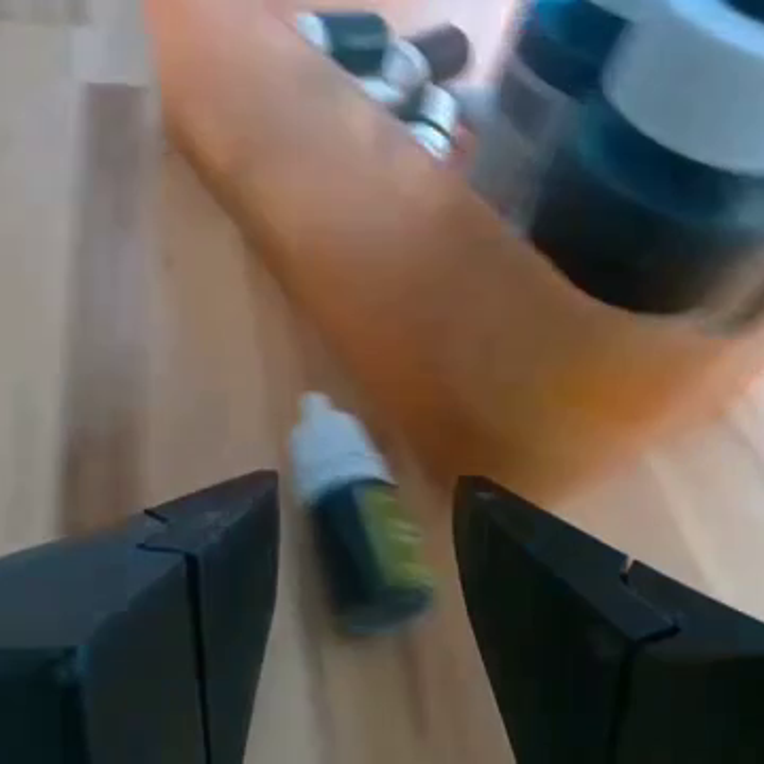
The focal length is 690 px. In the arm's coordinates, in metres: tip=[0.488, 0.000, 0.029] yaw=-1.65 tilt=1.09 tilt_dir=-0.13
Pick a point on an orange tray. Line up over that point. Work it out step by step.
Orange tray: pixel (467, 319)
Where the gripper would land: (360, 561)
Offset right in the image ≈ 0.018 m
Offset up in the image ≈ 0.038 m
Image right, in the arm's axes = (cos(yaw), sin(yaw)) = (cos(-1.65), sin(-1.65)) = (-0.079, -0.997)
Image up, in the arm's axes = (-sin(yaw), cos(yaw)) = (0.997, -0.079)
Move = offset right × image right + offset up × image up = 0.018 × (-0.079, -0.997) + 0.038 × (0.997, -0.079) = (0.036, -0.021) m
New position = tip + move = (0.488, 0.000) + (0.036, -0.021) = (0.524, -0.021) m
Length of the move = √(0.036² + (-0.021)²) = 0.042 m
Lined up already (within 0.02 m)? 0.042 ≥ 0.02, so no
